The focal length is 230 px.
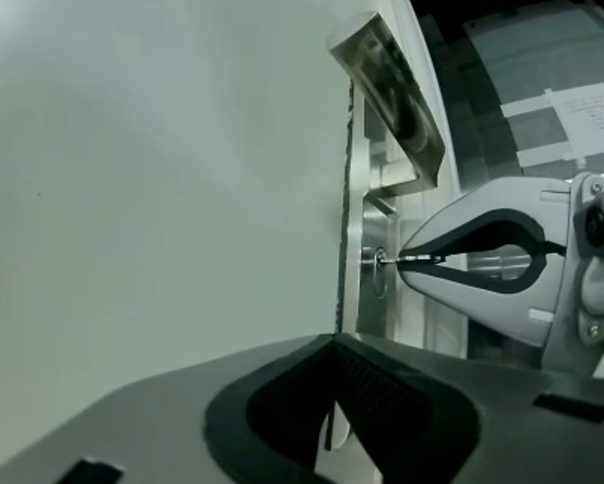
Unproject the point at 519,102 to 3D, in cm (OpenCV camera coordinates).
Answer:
(63.8, -41.2, 41.7)

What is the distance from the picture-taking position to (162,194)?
7.8cm

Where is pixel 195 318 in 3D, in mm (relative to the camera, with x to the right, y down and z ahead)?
(-42, 30, 84)

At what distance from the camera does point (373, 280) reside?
0.157 m

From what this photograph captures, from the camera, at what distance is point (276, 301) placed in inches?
4.43

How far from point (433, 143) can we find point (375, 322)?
5.13 inches

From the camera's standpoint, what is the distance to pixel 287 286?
0.388ft

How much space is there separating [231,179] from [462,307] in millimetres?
144

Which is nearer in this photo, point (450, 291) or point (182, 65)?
point (182, 65)

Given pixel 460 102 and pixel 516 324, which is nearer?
pixel 516 324

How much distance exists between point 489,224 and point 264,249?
0.129m

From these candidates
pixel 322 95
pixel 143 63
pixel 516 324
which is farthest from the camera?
pixel 322 95

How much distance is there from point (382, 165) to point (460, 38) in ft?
3.384

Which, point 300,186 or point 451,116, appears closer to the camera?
point 300,186

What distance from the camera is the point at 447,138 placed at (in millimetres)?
276

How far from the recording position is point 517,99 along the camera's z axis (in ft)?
1.377

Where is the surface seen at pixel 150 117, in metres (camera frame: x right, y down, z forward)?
(-0.060, -0.047, 0.073)

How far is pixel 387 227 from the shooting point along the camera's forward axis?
17.9cm

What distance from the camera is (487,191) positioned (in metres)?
0.110

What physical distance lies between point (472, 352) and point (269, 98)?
1.657 ft

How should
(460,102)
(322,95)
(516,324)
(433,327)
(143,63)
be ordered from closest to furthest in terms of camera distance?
(143,63)
(516,324)
(322,95)
(433,327)
(460,102)

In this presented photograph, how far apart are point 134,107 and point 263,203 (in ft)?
0.228

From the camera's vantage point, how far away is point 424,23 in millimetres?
566
